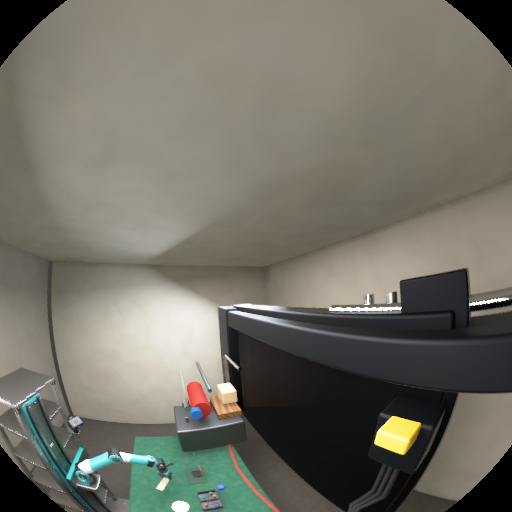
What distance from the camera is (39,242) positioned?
3.558 feet

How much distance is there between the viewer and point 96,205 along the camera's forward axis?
780mm

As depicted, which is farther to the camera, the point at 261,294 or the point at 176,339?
the point at 261,294

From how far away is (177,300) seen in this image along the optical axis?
9.006 feet

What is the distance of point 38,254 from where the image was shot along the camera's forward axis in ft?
4.822

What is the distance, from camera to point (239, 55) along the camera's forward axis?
0.249m

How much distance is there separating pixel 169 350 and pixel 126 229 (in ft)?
7.078

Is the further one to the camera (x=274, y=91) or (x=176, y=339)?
(x=176, y=339)

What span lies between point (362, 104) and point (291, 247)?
1769 millimetres

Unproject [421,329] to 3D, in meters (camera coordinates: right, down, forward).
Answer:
(0.548, 0.243, 0.434)

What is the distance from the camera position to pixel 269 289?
329.5 centimetres

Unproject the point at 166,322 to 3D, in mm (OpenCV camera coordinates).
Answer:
(-1371, 1018, 2598)

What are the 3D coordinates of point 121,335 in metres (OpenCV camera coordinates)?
(-2.044, 1.208, 2.239)

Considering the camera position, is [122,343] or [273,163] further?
[122,343]

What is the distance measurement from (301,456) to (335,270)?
1816 mm

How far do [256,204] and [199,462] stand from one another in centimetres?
213.7

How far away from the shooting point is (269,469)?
1.273 m

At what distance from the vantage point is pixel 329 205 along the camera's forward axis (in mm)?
1055

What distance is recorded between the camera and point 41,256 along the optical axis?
1.587 metres

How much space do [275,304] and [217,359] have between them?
134.5 cm

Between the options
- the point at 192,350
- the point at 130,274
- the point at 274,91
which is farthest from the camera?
the point at 192,350

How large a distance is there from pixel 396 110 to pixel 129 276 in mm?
3274

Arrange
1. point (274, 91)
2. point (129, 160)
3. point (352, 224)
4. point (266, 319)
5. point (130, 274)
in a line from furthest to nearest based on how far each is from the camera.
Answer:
point (130, 274)
point (352, 224)
point (266, 319)
point (129, 160)
point (274, 91)
